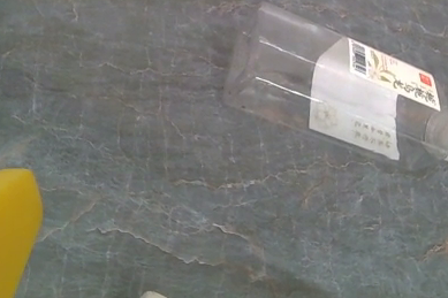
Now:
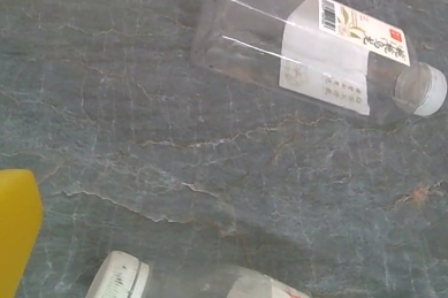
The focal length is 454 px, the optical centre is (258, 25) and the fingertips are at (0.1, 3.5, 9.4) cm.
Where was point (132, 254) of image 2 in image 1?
[164, 295]
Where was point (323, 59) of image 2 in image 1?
[352, 102]
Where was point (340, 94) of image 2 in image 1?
[369, 138]
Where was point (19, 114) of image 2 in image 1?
[58, 149]
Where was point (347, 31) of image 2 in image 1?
[377, 75]
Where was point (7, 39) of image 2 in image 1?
[50, 76]
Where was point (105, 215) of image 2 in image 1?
[137, 254]
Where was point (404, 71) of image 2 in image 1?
[434, 116]
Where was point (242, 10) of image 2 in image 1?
[273, 52]
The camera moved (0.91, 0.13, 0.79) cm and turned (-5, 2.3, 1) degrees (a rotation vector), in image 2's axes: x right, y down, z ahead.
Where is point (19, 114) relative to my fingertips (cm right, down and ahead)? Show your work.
Match in image 1: (58, 149)
Lens distortion: small
Corrected for the turn = (58, 149) rotated by (5, -2.3, -1) degrees = (42, 113)
Parallax in x = 42 - 19 = 23 px
Pixels from centre = 42 - 258 = -216 px
Depth = (focal length * move right - pixels from centre * move ahead) / parallax = (454 * 0.91 - (-216) * 0.79) / 23 = (413.14 - (-170.64)) / 23 = 583.78 / 23 = 25.4 cm
Right of the camera = (x - centre x) * depth / focal length = (19 - 258) * 25.4 / 454 = -13.4 cm
Down from the camera = (y - centre y) * depth / focal length = (114 - 25) * 25.4 / 454 = 5.0 cm
From the fingertips = (right, down, depth) - fingertips = (-13.4, 5.0, 25.4) - (0.1, 3.5, 9.4) = (-13.5, 1.5, 16.0) cm
If I closed now, would that point be between the fingertips? no
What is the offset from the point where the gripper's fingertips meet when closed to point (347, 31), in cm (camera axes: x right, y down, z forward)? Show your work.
Match in image 1: (377, 75)
Lens distortion: small
Corrected for the turn = (377, 75) rotated by (5, -2.3, -1) degrees = (358, 33)
Parallax in x = 358 - 347 = 11 px
Pixels from centre = 358 - 258 = 100 px
Depth = (focal length * move right - pixels from centre * move ahead) / parallax = (454 * 0.91 - 100 * 0.79) / 11 = (413.14 - 79) / 11 = 334.14 / 11 = 30.4 cm
Right of the camera = (x - centre x) * depth / focal length = (347 - 258) * 30.4 / 454 = 6.0 cm
Down from the camera = (y - centre y) * depth / focal length = (31 - 25) * 30.4 / 454 = 0.4 cm
From the fingertips = (right, down, depth) - fingertips = (6.0, 0.4, 30.4) - (0.1, 3.5, 9.4) = (5.9, -3.1, 21.0) cm
If I closed now, would that point be between the fingertips? no
